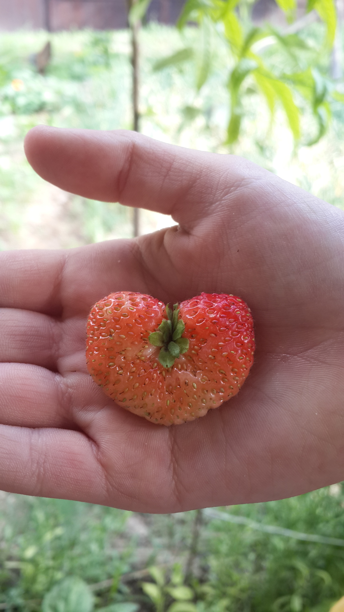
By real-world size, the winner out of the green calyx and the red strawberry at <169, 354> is the red strawberry.
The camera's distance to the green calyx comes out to seven inches.
